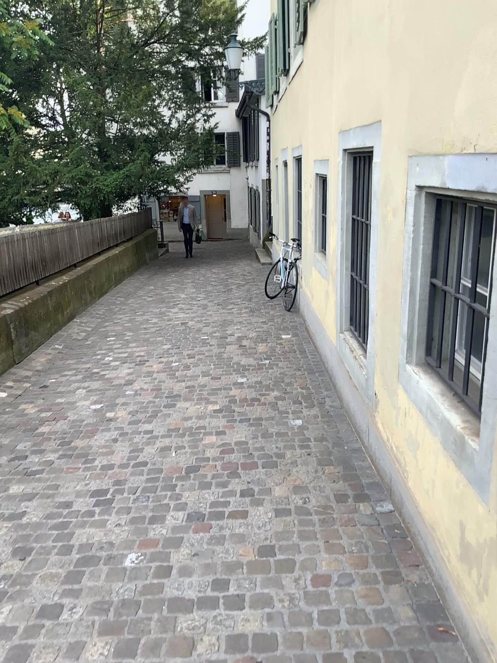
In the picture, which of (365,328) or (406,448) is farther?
(365,328)

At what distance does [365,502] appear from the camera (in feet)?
8.95

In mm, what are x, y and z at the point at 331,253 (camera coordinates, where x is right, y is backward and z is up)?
(671, -4395, 563)

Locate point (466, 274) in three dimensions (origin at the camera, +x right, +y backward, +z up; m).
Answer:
(0.80, -2.01, 0.18)

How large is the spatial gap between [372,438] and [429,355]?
3.09 feet

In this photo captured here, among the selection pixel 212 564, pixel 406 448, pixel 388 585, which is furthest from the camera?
pixel 406 448

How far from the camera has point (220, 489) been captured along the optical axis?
2.94 meters

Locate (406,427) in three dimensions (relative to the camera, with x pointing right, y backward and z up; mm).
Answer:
(725, -2508, -470)

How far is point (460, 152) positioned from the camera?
1733 millimetres

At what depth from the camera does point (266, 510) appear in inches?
107

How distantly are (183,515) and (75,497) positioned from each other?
0.67m

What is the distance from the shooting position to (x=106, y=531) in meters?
2.63

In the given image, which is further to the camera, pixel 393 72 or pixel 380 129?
pixel 380 129

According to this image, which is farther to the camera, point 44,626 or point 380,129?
point 380,129

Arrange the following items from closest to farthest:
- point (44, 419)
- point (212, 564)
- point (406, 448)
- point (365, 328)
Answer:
point (212, 564) → point (406, 448) → point (365, 328) → point (44, 419)

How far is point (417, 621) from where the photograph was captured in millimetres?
1942

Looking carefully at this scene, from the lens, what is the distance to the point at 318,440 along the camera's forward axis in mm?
3496

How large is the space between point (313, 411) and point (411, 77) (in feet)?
8.05

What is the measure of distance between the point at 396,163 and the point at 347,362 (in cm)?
187

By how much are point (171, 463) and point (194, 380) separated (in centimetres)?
152

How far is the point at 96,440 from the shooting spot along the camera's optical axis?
3.68 m

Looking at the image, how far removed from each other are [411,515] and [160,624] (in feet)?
3.78

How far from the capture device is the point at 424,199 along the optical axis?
2240mm
